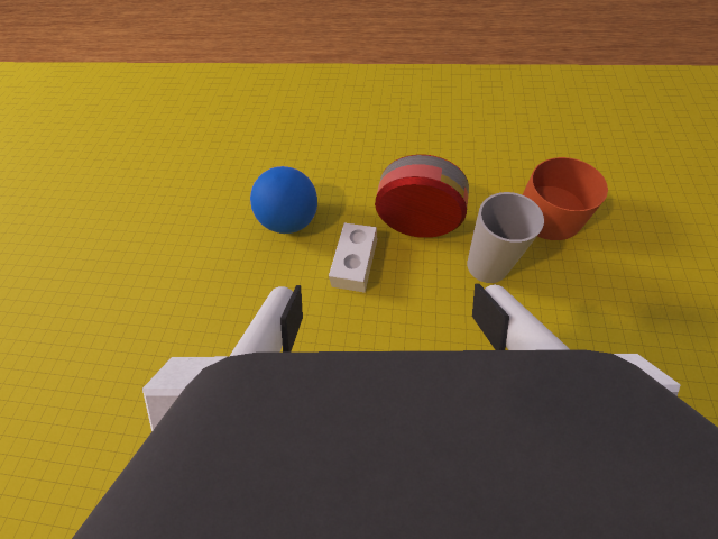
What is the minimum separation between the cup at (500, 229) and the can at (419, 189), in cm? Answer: 1.5
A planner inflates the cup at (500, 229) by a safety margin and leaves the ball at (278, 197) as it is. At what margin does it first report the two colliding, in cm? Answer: 15.3
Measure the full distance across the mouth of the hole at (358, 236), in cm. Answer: 1.7
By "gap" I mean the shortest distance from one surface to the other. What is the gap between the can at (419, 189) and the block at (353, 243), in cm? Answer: 0.9
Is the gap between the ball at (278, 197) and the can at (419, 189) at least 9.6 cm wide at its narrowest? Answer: No.
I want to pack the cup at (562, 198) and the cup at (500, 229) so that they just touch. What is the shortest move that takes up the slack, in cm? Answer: 3.7
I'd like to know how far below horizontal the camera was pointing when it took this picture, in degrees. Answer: 60
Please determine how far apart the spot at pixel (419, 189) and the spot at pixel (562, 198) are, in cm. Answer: 17.4
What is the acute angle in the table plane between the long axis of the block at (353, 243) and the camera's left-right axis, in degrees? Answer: 78
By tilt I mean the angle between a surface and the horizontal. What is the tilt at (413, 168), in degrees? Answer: 13
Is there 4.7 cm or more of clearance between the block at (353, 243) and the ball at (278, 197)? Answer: No.
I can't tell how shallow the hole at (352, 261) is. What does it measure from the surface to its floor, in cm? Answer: 0.8
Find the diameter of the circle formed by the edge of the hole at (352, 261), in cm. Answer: 1.7
